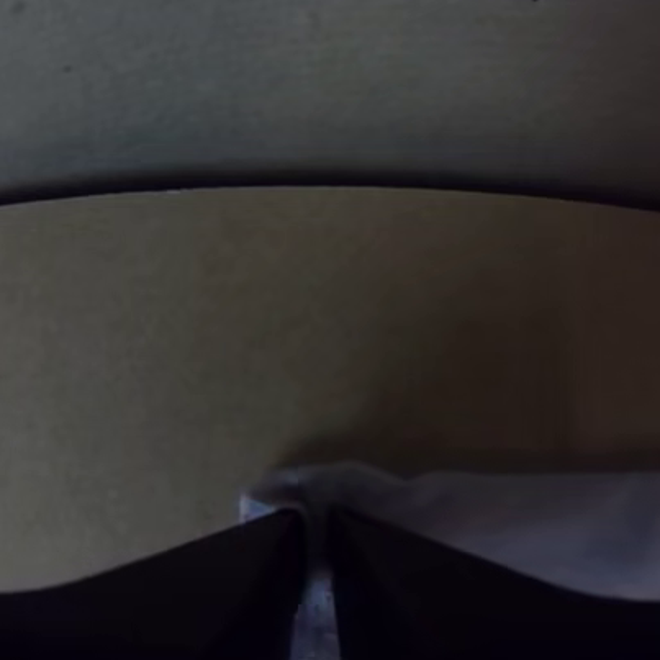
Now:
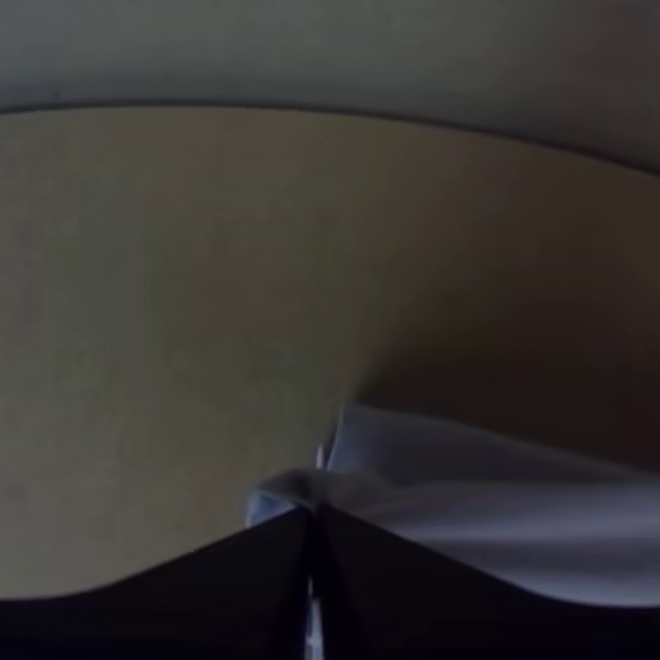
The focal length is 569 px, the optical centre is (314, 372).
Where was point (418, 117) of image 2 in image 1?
[588, 163]
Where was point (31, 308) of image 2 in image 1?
out of view
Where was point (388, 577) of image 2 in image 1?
on the gripper
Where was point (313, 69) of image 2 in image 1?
[383, 81]
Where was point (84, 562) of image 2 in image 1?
out of view
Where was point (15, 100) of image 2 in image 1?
out of view
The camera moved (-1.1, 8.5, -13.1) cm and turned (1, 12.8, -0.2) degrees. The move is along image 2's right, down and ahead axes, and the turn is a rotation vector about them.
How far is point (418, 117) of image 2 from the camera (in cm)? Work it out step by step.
In image 1: (588, 163)
Lens distortion: too large to triangulate
Estimated depth ≈ 29.4 cm
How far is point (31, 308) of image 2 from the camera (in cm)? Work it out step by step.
In image 1: out of view, so can't triangulate
Estimated depth ≈ 22.4 cm
